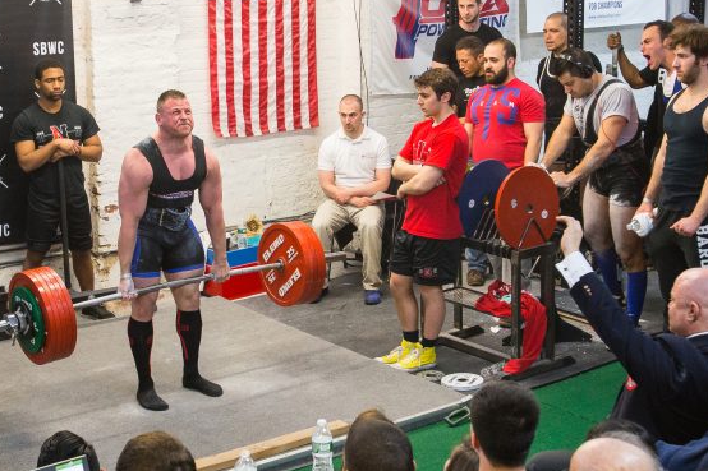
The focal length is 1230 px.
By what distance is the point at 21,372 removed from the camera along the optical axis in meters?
6.69

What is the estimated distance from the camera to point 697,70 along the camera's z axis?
6.31 m

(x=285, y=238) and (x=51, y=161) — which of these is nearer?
(x=285, y=238)

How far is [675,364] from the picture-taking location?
163 inches

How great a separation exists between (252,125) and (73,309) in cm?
369

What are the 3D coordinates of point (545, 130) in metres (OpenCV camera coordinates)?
(1.25, -0.69, 8.16)

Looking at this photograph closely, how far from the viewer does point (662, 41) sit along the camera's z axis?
772cm

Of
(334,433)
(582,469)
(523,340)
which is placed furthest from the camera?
(523,340)

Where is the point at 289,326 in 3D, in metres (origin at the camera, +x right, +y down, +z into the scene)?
(-0.40, 0.56, 7.52)

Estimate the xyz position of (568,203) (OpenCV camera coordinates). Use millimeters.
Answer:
(1431, -212, 8309)

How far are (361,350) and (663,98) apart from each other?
98.5 inches

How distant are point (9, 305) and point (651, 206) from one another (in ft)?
11.0

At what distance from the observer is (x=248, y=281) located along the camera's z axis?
719cm

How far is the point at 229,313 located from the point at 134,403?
1.71 m

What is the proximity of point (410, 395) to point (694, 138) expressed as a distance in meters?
1.96

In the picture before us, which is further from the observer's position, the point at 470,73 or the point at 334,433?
the point at 470,73

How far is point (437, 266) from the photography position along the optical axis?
21.7ft

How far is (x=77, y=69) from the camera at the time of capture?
312 inches

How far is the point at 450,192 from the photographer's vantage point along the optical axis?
6.55 metres

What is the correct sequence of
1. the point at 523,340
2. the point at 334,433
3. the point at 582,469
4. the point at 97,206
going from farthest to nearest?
the point at 97,206
the point at 523,340
the point at 334,433
the point at 582,469

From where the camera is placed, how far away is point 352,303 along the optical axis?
8.06 metres

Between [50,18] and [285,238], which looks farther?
[50,18]

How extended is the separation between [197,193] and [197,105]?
215 centimetres
